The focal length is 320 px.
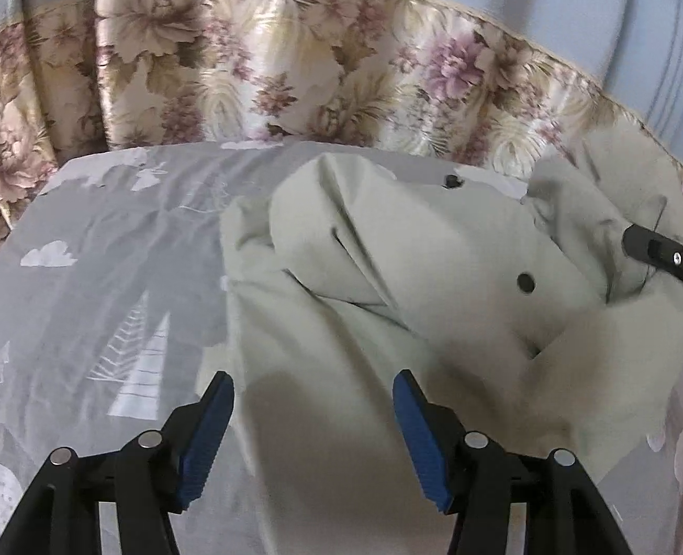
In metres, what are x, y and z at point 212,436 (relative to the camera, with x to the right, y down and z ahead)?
(-0.039, 0.049, 0.085)

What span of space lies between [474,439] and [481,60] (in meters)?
0.502

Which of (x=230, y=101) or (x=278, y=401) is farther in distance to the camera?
(x=230, y=101)

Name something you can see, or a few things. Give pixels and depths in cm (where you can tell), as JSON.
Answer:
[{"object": "pale green garment", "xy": [415, 297]}, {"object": "floral curtain", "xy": [258, 77], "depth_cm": 33.8}, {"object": "grey printed sheet", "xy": [91, 297], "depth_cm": 19.5}]

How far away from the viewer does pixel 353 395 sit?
160 mm

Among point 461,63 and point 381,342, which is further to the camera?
point 461,63

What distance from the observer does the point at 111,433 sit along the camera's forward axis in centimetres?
13.8

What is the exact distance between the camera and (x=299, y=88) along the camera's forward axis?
1.184 feet

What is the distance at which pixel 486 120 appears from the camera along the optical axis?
520 mm

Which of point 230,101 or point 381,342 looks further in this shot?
point 230,101

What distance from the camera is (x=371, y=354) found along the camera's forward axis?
0.598 ft

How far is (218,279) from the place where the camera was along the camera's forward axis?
0.230 metres

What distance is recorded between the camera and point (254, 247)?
0.230m

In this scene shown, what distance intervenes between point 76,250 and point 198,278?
0.446 ft

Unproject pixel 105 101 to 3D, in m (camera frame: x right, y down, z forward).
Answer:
(-0.311, -0.249, 0.303)

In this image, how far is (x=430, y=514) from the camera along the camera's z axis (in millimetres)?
125

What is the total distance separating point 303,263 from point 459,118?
41.4cm

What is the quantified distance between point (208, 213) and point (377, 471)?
253 millimetres
